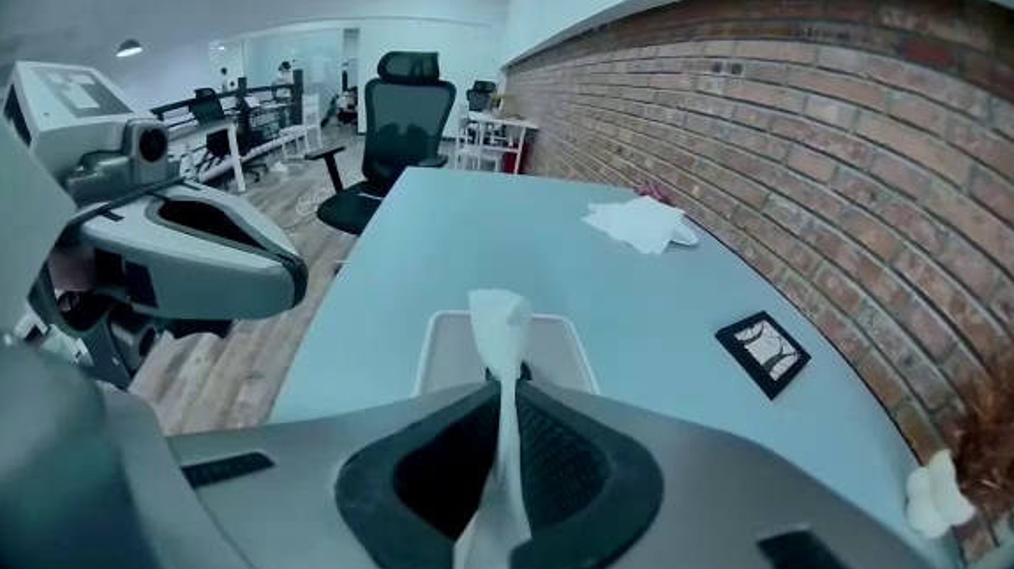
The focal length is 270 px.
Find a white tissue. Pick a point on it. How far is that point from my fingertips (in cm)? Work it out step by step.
Where the fingertips would meet: at (493, 376), depth ≈ 10.7 cm
White tissue: at (644, 224), depth ≈ 53.5 cm
Ahead = object depth − fingertip depth = 53.5 − 10.7 = 42.8 cm
Right of the fingertips ≈ 29.5 cm
Down from the fingertips ≈ -11.0 cm
Straight-line distance = √(ahead² + right² + down²) = √(42.8² + 29.5² + (-11.0)²) = 53.1 cm
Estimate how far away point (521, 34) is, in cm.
245.6
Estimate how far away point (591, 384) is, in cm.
16.9
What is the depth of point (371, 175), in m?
1.376
